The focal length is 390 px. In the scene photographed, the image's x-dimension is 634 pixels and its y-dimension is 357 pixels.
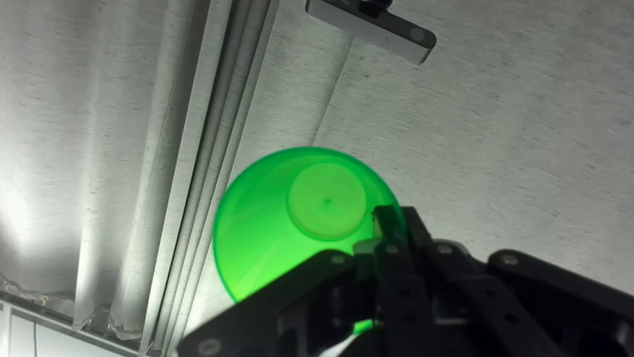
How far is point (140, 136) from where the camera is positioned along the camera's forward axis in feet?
4.130

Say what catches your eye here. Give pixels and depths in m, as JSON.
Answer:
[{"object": "green cup", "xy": [255, 250], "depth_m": 0.181}]

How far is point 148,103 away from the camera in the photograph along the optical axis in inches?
47.42

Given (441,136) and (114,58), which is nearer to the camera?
(441,136)

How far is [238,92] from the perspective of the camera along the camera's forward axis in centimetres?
110.9

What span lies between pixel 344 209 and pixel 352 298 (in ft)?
0.235

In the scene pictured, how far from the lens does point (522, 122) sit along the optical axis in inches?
38.19

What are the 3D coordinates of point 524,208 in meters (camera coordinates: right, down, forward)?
(0.556, 0.079, 1.040)

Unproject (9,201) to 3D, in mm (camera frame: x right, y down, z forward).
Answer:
(-1158, 86, 1484)

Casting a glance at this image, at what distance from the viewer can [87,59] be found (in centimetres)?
118.5

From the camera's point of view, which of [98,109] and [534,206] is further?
[98,109]

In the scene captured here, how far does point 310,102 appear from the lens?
3.502ft

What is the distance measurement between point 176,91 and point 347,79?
1.693 feet

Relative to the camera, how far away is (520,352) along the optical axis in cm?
7.5

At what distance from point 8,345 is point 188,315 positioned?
96.1 cm

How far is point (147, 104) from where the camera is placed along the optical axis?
1.207m

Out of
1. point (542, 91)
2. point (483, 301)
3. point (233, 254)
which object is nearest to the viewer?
point (483, 301)

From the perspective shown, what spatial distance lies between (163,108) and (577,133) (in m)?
1.125
